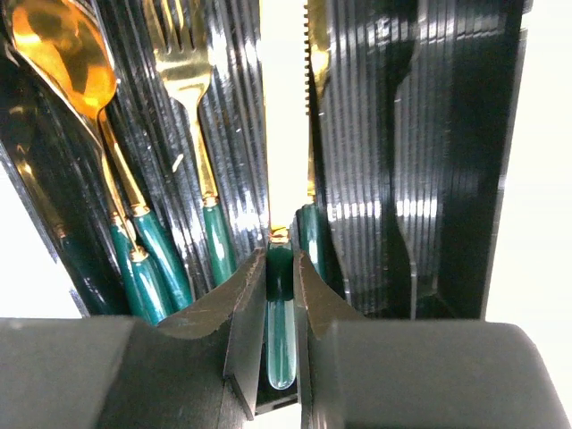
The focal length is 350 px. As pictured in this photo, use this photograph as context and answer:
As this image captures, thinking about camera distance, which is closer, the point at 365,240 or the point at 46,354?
the point at 46,354

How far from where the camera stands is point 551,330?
0.336 meters

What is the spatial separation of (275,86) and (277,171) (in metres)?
0.028

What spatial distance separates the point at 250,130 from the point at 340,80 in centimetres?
5.4

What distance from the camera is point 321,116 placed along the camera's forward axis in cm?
18.4

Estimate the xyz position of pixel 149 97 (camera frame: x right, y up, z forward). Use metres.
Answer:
(-0.068, 0.054, 0.165)

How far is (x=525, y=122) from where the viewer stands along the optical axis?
230 mm

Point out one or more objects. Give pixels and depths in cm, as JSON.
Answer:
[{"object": "fork", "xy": [184, 56], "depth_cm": 16.1}, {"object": "serrated blade", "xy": [287, 98], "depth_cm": 11.5}, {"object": "spoon", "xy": [61, 43], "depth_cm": 12.7}]

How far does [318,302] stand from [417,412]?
6.0 cm

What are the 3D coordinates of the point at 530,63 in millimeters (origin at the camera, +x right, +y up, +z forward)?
(145, 91, 213)

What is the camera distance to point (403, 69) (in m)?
0.179

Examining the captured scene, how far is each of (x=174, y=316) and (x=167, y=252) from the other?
11.8 centimetres

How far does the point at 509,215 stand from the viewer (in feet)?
0.860

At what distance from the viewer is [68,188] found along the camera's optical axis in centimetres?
16.1

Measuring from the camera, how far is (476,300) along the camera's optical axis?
0.223m

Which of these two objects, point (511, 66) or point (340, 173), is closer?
point (511, 66)

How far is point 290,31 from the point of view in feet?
0.358

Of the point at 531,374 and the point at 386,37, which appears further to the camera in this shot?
the point at 386,37
